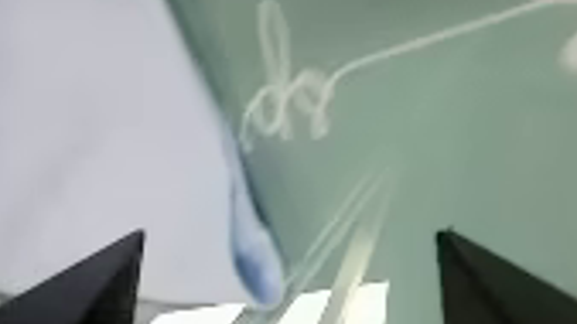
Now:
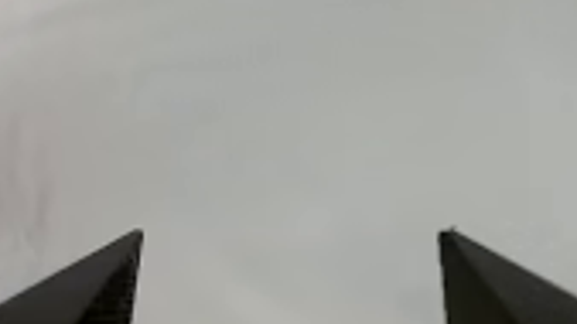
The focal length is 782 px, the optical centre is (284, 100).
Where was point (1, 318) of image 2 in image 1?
on the gripper
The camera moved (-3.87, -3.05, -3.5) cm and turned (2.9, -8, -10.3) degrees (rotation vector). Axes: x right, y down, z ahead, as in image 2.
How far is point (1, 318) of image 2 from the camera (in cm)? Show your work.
In image 1: it moves with the camera, so can't triangulate
Estimated depth ≈ 14.1 cm
